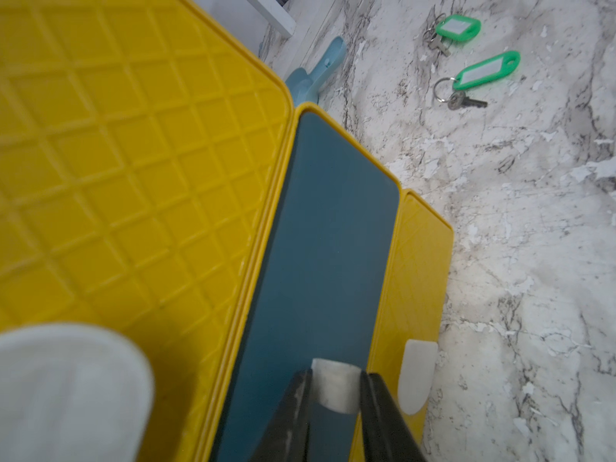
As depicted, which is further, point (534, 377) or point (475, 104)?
point (475, 104)

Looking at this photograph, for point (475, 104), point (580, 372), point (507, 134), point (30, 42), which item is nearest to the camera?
point (30, 42)

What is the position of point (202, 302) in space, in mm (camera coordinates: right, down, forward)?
(-29, 19, 75)

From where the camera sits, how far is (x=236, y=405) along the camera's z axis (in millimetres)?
81

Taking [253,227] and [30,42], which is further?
[253,227]

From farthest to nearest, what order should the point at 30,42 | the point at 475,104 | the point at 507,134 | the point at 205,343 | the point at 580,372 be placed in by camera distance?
the point at 475,104 → the point at 507,134 → the point at 580,372 → the point at 205,343 → the point at 30,42

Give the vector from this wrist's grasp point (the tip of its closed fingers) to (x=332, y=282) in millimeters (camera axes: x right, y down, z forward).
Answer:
(1, -33, 8)

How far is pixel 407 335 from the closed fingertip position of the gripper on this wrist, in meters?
0.062

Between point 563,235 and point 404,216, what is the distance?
97 mm

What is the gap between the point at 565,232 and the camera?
0.441 feet

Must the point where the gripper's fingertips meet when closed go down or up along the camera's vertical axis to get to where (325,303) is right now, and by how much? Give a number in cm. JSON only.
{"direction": "up", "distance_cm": 2.5}

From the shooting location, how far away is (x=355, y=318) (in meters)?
0.110

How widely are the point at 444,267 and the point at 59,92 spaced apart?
0.591 feet

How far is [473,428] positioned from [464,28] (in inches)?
11.45

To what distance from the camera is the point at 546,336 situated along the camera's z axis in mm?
129

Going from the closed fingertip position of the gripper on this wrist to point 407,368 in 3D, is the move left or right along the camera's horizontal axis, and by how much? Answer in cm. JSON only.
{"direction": "right", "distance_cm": 4.4}

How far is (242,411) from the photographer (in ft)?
0.266

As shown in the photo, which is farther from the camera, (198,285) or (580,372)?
(580,372)

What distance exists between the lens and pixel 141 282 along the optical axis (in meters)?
0.067

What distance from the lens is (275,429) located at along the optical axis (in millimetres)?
65

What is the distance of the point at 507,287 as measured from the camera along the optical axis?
148mm

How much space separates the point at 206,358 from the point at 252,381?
0.054 feet

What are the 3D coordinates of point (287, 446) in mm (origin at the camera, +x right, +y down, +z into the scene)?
(-5, 48, 61)

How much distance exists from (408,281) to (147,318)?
116 millimetres

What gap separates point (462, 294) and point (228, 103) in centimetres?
17.3

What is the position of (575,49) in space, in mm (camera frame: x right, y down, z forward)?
(176, -112, 155)

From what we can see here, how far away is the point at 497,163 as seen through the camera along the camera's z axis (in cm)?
17.2
